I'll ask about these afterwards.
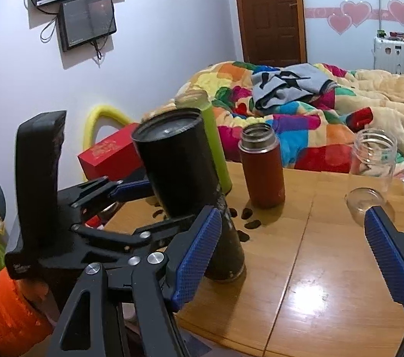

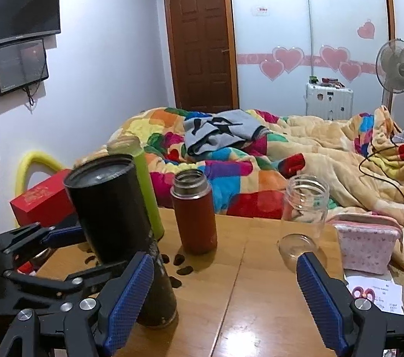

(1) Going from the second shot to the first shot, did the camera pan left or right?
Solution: Left
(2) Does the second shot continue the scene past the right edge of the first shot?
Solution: Yes
